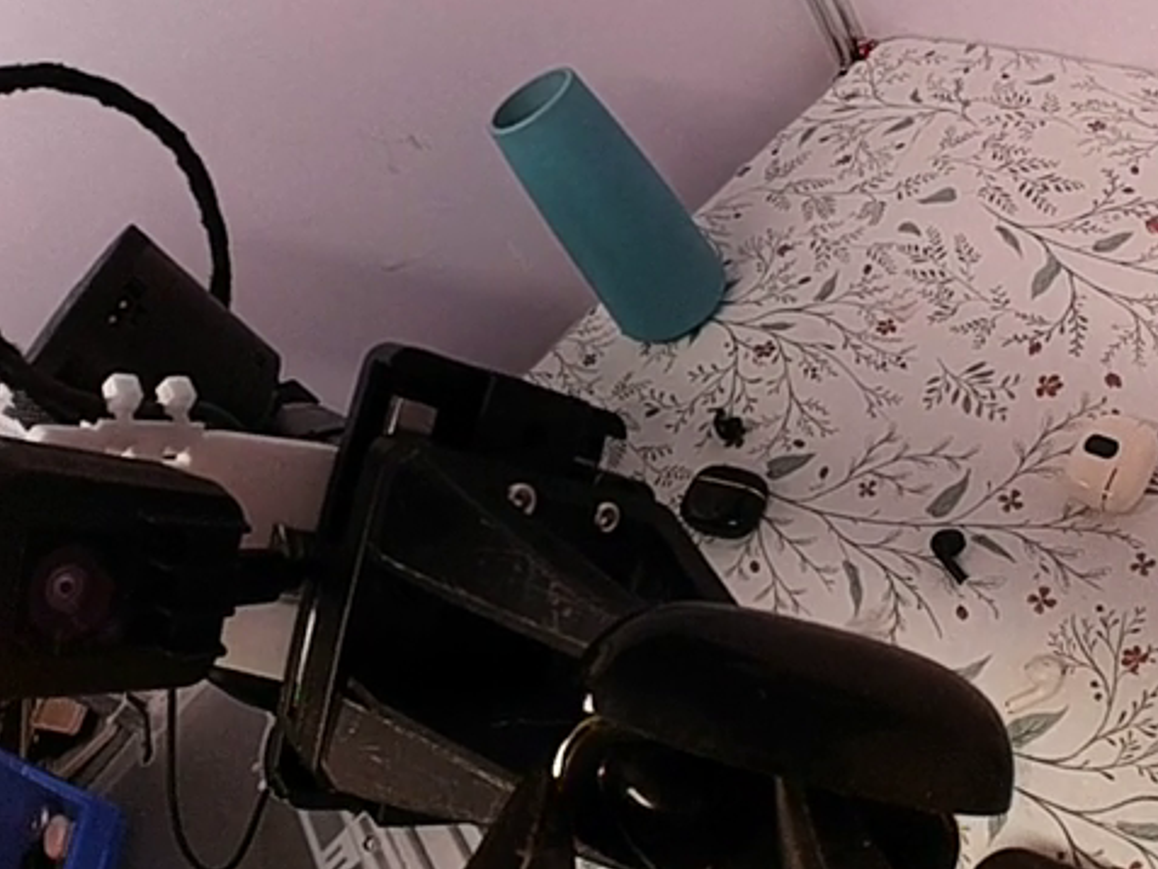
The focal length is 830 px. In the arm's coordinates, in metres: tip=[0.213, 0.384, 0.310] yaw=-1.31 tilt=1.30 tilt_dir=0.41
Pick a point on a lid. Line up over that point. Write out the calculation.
Lid: pixel (802, 707)
Where the gripper would land: (669, 797)
Offset right in the picture ≈ 0.022 m
Offset up in the picture ≈ 0.002 m
Picture right, in the arm's axes = (cos(yaw), sin(yaw)) = (cos(-1.31), sin(-1.31)) = (0.258, -0.966)
Picture up, in the arm's axes = (-sin(yaw), cos(yaw)) = (0.966, 0.258)
Move = offset right × picture right + offset up × picture up = 0.022 × (0.258, -0.966) + 0.002 × (0.966, 0.258) = (0.008, -0.021) m
New position = tip + move = (0.213, 0.384) + (0.008, -0.021) = (0.221, 0.363) m
Length of the move = √(0.008² + (-0.021)²) = 0.022 m
Lined up to begin with (within 0.02 m)? 0.022 ≥ 0.02, so no
